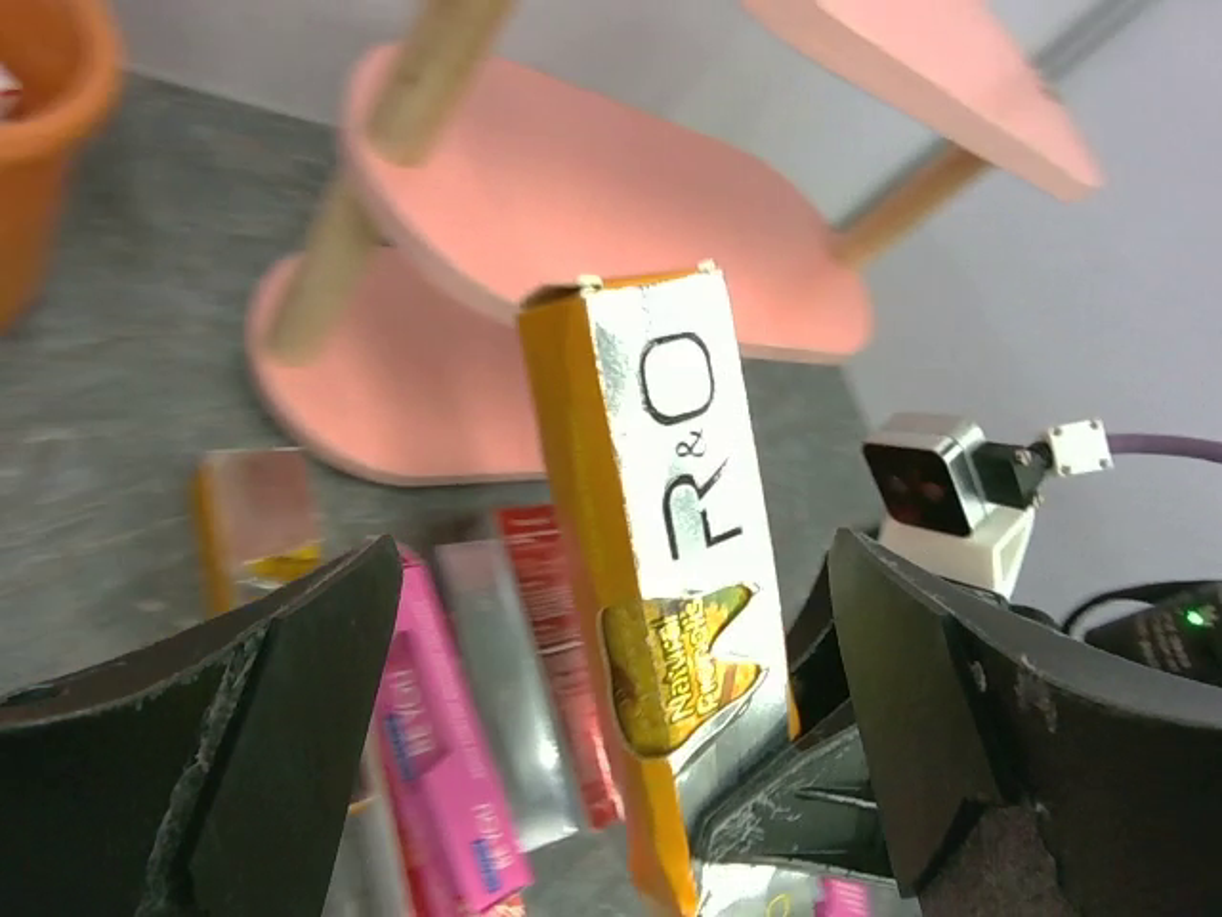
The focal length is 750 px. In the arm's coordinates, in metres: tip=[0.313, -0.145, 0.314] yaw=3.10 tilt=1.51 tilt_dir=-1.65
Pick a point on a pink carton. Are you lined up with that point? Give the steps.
Pink carton: pixel (443, 778)
Where the gripper would land if lowered vertically: (259, 806)
Gap right in the image ≈ 0.062 m
Gap up in the image ≈ 0.008 m
Image right, in the arm's axes = (cos(yaw), sin(yaw)) = (cos(3.10), sin(3.10)) = (-0.999, 0.042)
Image up, in the arm's axes = (-sin(yaw), cos(yaw)) = (-0.042, -0.999)
Move = gap right · image right + gap up · image up = 0.062 · (-0.999, 0.042) + 0.008 · (-0.042, -0.999) = (-0.062, -0.005) m
Target = tip + move = (0.313, -0.145) + (-0.062, -0.005) = (0.251, -0.150) m
Distance to move = √((-0.062)² + (-0.005)²) = 0.062 m
Lined up (within 0.02 m)? 0.062 ≥ 0.02, so no
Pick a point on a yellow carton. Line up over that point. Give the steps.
Yellow carton: pixel (634, 363)
Where the gripper would land if lowered vertically: (259, 806)
Gap right in the image ≈ 0.010 m
Gap up in the image ≈ 0.062 m
Image right, in the arm's axes = (cos(yaw), sin(yaw)) = (cos(3.10), sin(3.10)) = (-0.999, 0.042)
Image up, in the arm's axes = (-sin(yaw), cos(yaw)) = (-0.042, -0.999)
Move = gap right · image right + gap up · image up = 0.010 · (-0.999, 0.042) + 0.062 · (-0.042, -0.999) = (-0.013, -0.062) m
Target = tip + move = (0.313, -0.145) + (-0.013, -0.062) = (0.300, -0.207) m
Distance to move = √((-0.013)² + (-0.062)²) = 0.063 m
Lined up before moving (within 0.02 m)? 0.063 ≥ 0.02, so no
